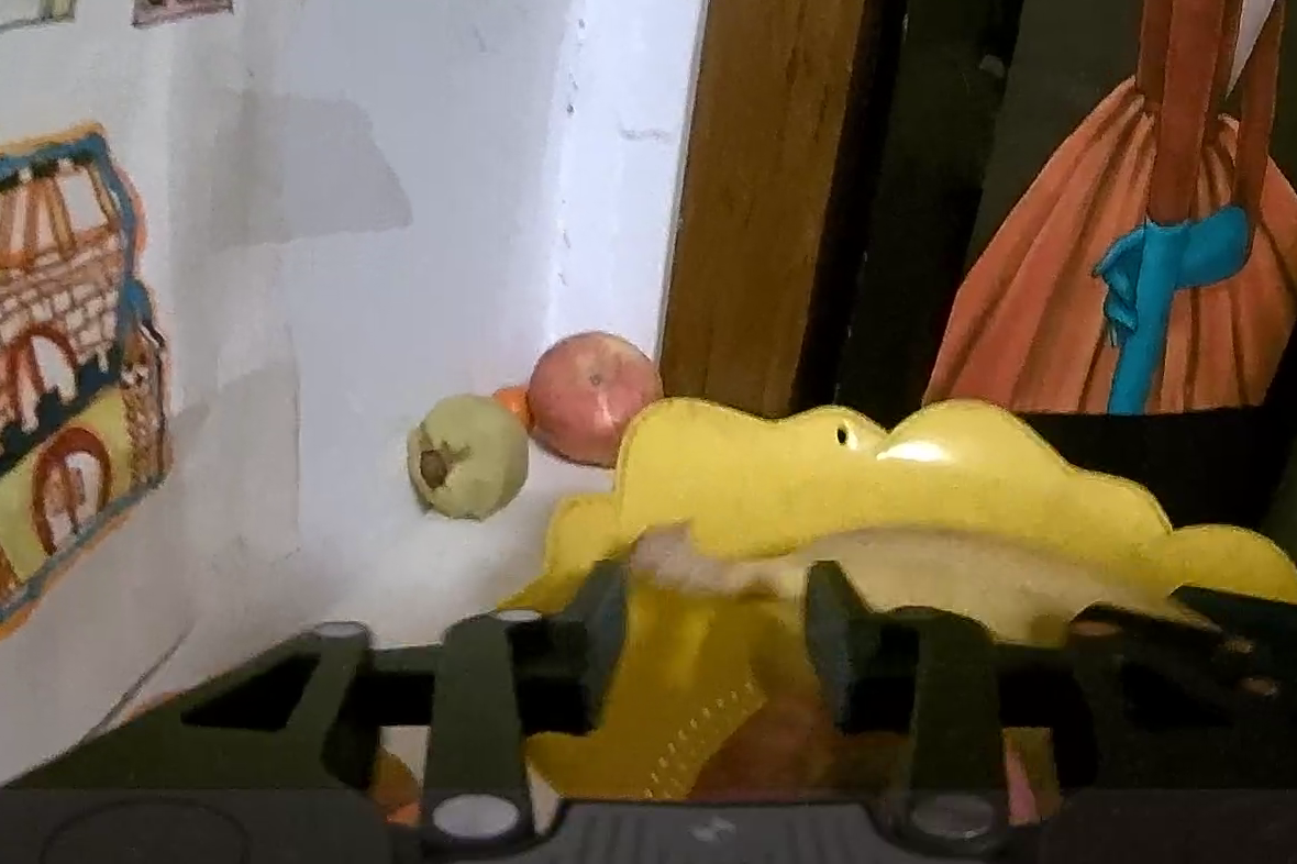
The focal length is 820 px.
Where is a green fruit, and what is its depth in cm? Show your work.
Pixel: (466, 451)
Edge pixels: (467, 395), (467, 518)
Span in pixels = 518 − 395 = 123 px
Real span ≈ 5.3 cm
Depth = focal length × real span / span in pixels = 820 × 5.3 / 123 = 35.3 cm
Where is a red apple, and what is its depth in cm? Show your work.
Pixel: (595, 380)
Edge pixels: (551, 449), (625, 340)
Span in pixels = √((625 − 551)² + (449 − 340)²) = 132 px
Real span ≈ 6.5 cm
Depth = focal length × real span / span in pixels = 820 × 6.5 / 132 = 40.4 cm
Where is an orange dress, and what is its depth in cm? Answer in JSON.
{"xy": [1162, 153], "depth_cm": 68.7}
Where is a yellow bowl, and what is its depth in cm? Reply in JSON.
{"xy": [753, 485], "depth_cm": 23.6}
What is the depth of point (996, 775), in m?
0.062
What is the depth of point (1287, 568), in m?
0.196
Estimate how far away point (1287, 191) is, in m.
0.773
